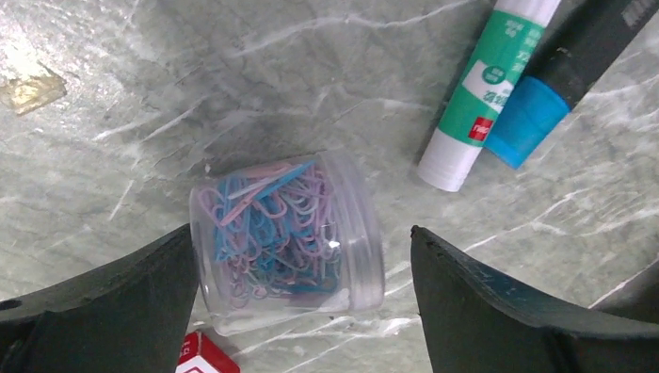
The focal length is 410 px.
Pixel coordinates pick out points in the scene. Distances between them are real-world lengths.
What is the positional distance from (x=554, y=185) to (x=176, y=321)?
0.619 ft

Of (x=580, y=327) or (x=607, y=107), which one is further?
(x=607, y=107)

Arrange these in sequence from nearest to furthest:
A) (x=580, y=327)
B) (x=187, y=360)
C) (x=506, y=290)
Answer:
(x=580, y=327), (x=506, y=290), (x=187, y=360)

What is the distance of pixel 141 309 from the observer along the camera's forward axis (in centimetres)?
9.6

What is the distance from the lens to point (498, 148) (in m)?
0.168

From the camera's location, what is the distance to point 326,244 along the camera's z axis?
129 millimetres

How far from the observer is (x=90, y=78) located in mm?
129

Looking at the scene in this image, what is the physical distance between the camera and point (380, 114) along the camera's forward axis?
163 millimetres

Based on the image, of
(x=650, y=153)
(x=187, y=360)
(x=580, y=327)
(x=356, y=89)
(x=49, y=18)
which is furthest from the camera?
(x=650, y=153)

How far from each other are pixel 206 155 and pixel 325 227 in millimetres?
56

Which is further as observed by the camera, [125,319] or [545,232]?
[545,232]

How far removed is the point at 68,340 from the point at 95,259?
0.349ft

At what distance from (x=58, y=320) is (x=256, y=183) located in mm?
72

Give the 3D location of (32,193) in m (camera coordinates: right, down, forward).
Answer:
(-0.107, 0.003, 0.143)

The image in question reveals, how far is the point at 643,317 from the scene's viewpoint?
30.3 cm

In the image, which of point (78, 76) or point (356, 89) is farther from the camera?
point (356, 89)

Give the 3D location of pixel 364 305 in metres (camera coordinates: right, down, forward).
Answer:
(0.012, 0.041, 0.141)

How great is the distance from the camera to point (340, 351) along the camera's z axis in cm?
23.2

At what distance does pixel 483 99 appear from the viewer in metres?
0.150

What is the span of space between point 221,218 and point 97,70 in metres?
0.063

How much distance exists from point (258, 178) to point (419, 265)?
0.197 ft

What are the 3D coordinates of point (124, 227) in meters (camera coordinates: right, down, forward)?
(-0.081, 0.016, 0.159)

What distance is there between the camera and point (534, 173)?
20.1 cm
